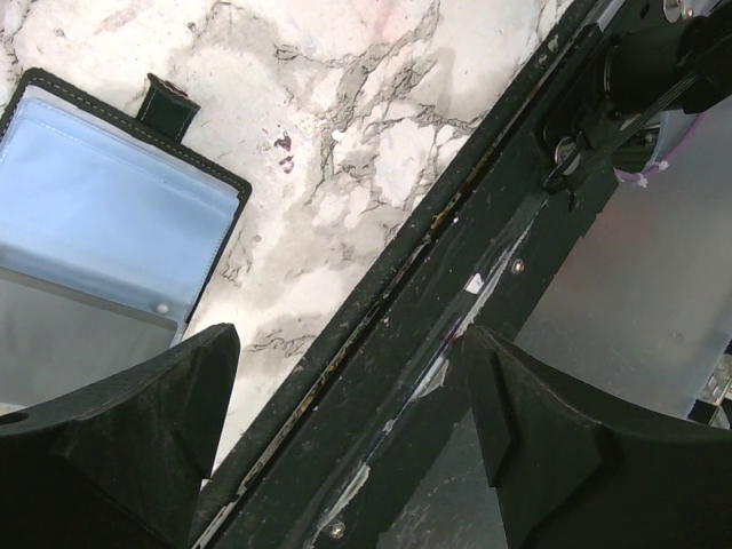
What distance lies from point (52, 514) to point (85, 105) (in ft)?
0.613

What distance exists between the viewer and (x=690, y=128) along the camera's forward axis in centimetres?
45.8

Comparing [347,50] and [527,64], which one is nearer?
[347,50]

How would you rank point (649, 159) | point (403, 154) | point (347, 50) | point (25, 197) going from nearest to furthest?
point (25, 197)
point (347, 50)
point (403, 154)
point (649, 159)

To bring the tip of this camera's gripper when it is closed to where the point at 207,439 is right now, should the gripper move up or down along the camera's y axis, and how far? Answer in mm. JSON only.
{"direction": "down", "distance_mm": 25}

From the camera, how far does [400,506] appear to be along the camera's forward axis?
1.147 feet

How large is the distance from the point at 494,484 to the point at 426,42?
260 millimetres

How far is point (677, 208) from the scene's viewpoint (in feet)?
1.570

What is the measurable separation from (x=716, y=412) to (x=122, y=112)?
73.6 cm

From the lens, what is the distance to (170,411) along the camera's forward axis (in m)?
0.101

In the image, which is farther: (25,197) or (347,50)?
(347,50)

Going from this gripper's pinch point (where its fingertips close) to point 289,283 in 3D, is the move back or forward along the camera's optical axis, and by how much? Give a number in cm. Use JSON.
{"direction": "forward", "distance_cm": 11.7}

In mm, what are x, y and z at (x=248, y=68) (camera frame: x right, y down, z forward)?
(-62, -109, 229)

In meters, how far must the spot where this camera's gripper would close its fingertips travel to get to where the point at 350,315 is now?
0.147

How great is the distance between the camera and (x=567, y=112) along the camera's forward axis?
0.350 metres

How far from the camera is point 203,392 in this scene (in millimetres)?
119

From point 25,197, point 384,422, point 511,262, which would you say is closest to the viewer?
point 25,197

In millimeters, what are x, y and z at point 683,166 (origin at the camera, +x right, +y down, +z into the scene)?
(330, -119, 466)

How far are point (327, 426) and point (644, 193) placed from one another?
0.376m

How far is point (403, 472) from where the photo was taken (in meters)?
0.343

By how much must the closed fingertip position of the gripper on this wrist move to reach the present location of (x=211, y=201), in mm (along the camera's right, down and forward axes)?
(-73, -58, 75)

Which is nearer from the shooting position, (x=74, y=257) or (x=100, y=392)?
(x=100, y=392)

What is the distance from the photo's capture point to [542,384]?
0.093 metres

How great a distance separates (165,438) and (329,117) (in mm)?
206

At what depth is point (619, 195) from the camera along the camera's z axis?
0.417m

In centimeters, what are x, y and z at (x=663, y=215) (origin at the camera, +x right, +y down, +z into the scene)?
(30.9, -6.8, 46.6)

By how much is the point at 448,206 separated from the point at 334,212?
0.334 ft
